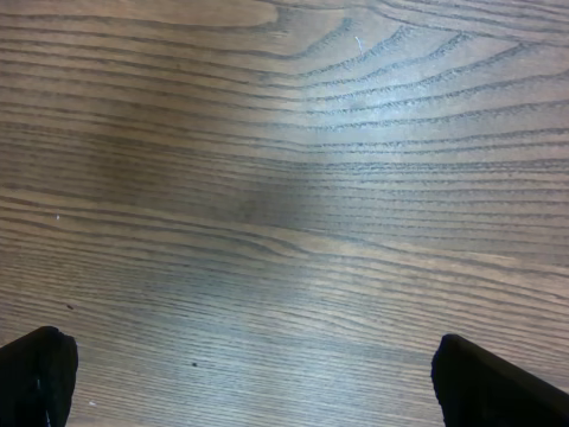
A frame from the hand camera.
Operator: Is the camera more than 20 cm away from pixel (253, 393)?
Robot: Yep.
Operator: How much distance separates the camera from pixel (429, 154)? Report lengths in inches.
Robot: 9.0 in.
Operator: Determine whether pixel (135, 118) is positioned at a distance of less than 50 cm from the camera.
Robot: Yep.
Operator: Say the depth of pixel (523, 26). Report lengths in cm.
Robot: 21.5 cm.
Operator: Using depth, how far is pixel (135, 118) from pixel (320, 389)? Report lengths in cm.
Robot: 21.4 cm.
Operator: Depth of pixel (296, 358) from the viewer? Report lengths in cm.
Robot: 25.9 cm.
